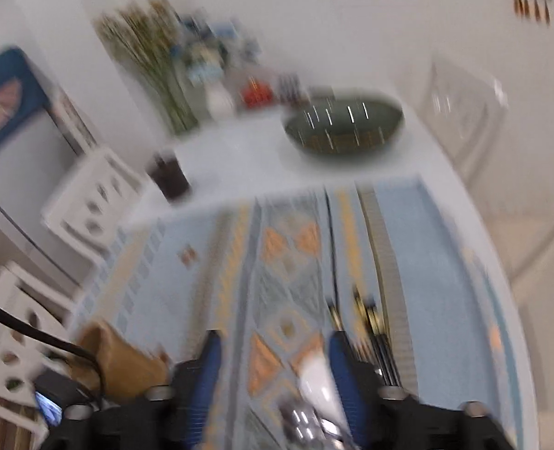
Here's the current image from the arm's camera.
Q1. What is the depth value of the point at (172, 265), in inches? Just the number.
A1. 19.3

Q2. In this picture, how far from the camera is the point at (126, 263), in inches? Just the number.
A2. 21.0

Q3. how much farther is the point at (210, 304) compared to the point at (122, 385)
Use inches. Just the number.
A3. 5.9

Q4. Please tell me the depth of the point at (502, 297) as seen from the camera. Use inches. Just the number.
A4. 11.3

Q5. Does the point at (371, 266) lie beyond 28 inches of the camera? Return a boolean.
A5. false

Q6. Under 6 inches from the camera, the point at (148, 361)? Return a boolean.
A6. false

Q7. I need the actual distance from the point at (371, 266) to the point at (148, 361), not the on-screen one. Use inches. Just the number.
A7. 12.7

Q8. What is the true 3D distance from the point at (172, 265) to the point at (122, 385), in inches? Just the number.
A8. 10.3

